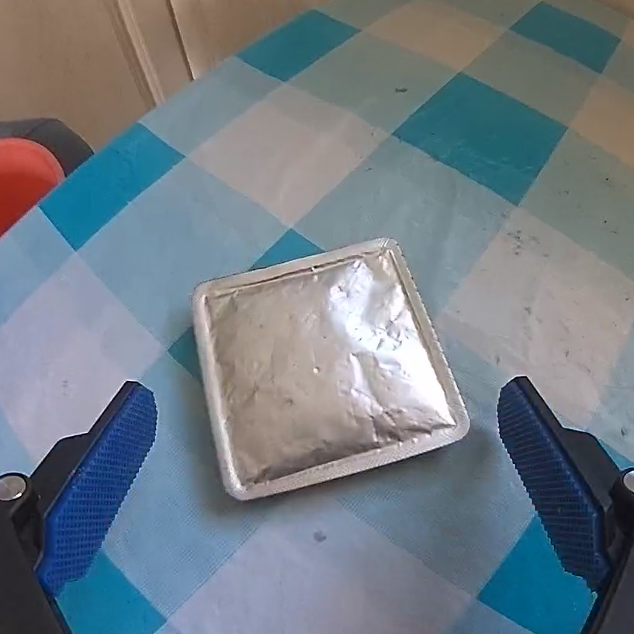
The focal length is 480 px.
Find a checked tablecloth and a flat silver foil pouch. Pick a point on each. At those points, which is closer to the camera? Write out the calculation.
Checked tablecloth: pixel (601, 179), depth ~ 16.6 cm
Flat silver foil pouch: pixel (329, 365), depth ~ 12.2 cm
Compare the depths: 12.2 < 16.6
Answer: flat silver foil pouch
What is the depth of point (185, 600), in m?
0.10
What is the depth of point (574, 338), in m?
0.13
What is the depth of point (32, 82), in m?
0.54
